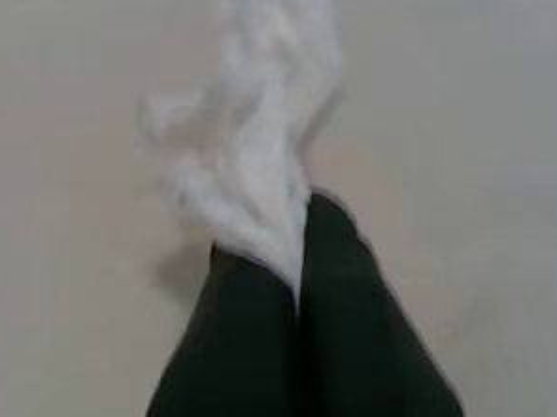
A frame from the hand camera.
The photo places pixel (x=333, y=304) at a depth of 7.3 centimeters.
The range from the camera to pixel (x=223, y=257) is 8.0 centimeters.
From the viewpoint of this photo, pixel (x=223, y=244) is 8.0 centimeters away.
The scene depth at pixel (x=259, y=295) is 7.3 centimeters.
